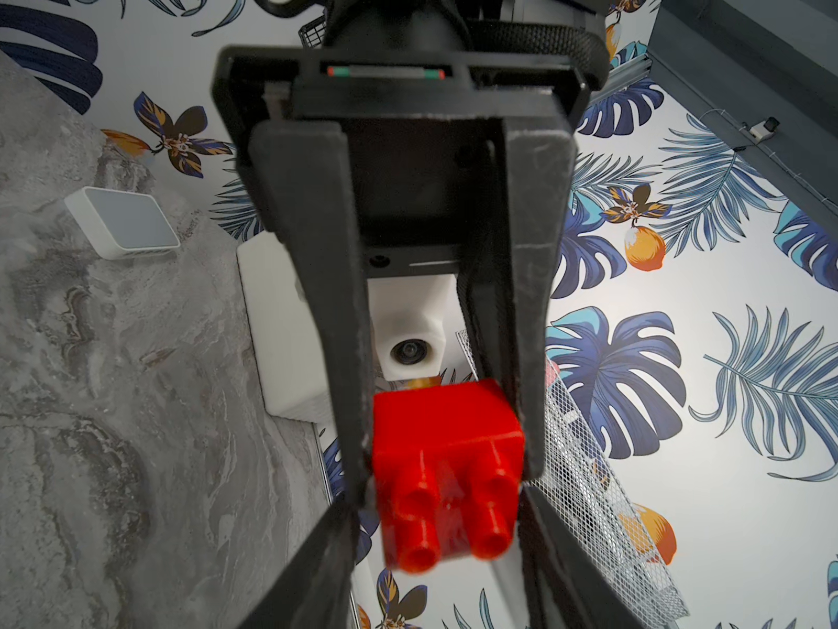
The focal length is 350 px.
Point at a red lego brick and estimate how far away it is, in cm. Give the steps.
Position in the image: (449, 437)
Endpoints: (375, 485), (522, 467)
Size in pixels = √((522 − 375)² + (485 − 467)²) = 148 px
Physical size ≈ 3.3 cm
Depth = focal length × physical size ÷ size in pixels = 350 × 3.3 ÷ 148 = 7.8 cm
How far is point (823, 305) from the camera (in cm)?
58.2
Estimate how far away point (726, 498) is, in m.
0.517
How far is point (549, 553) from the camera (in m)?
0.072
